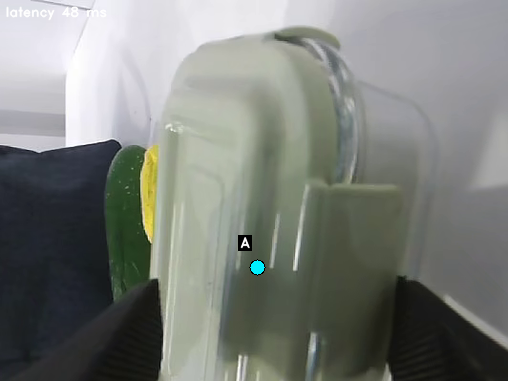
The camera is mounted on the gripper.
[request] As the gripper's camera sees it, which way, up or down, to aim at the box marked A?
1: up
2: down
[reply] 1
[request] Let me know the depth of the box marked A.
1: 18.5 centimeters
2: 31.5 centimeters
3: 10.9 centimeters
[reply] 3
